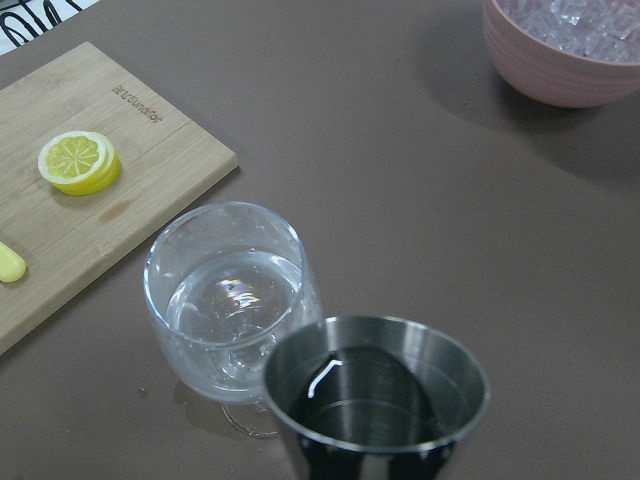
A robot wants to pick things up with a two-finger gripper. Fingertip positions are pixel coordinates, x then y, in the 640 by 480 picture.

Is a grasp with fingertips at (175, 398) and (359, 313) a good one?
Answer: No

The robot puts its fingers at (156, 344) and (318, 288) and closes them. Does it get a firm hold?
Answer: Yes

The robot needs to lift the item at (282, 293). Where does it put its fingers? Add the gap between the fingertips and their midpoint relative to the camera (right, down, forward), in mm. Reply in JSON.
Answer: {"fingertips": [[144, 358], [324, 285]], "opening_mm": 90, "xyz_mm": [-39, 37, 221]}

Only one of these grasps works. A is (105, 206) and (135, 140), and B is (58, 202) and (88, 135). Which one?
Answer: B

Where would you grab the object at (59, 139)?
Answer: [[38, 190], [126, 146]]

